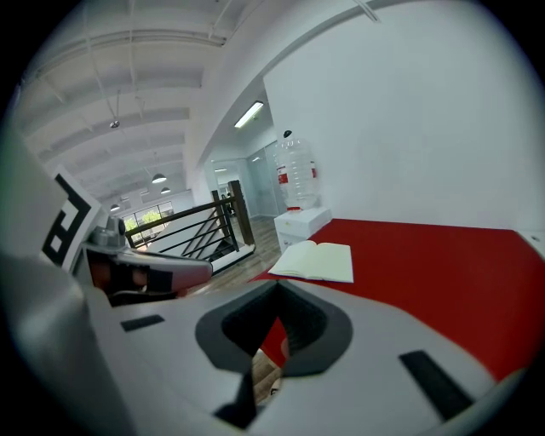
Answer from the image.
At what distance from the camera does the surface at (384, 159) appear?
That's 51.7 centimeters.
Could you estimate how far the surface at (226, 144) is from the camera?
About 413.7 centimeters.
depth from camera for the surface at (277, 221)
I'd estimate 88.8 centimeters.
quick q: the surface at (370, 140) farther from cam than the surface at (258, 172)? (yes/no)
no
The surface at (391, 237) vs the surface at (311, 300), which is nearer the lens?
The surface at (311, 300) is closer to the camera.
